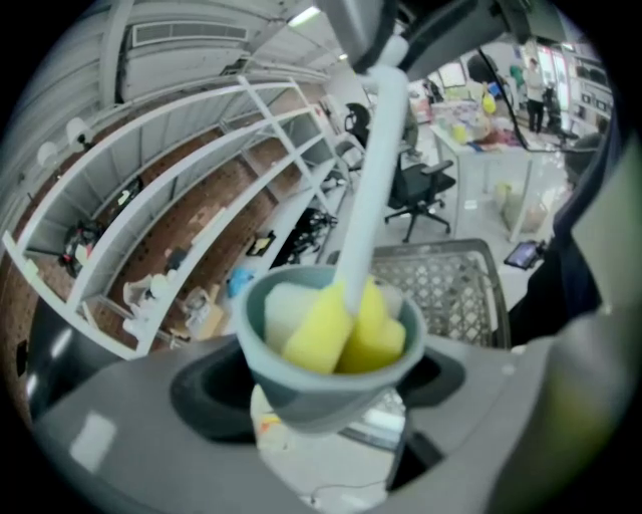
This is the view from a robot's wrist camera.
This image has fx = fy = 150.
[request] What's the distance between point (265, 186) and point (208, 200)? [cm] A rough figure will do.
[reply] 74
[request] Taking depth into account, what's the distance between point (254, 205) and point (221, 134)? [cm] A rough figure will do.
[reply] 92
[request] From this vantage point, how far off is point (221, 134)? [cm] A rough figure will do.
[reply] 119
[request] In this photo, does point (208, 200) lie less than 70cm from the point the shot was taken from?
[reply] No
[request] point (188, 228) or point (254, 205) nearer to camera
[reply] point (188, 228)
